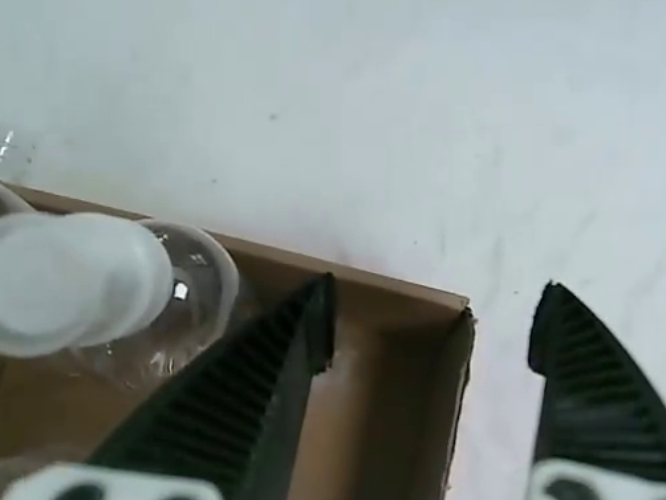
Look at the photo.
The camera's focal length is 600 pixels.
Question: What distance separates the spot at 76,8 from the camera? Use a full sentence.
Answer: The distance between the lens and the spot at 76,8 is 11.4 inches.

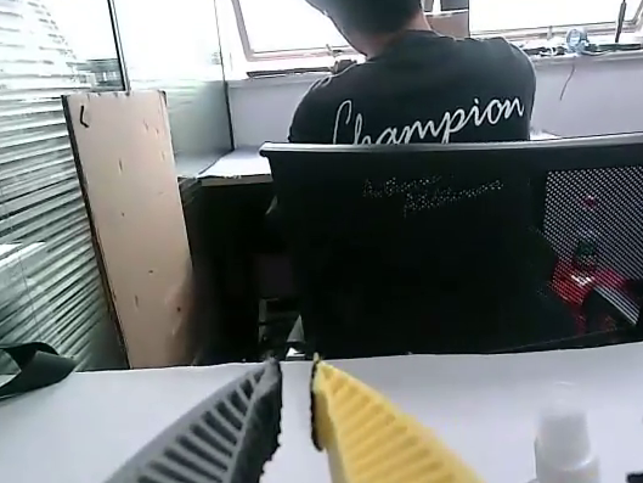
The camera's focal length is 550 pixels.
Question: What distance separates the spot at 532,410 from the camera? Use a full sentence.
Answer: The distance between the lens and the spot at 532,410 is 14.1 inches.

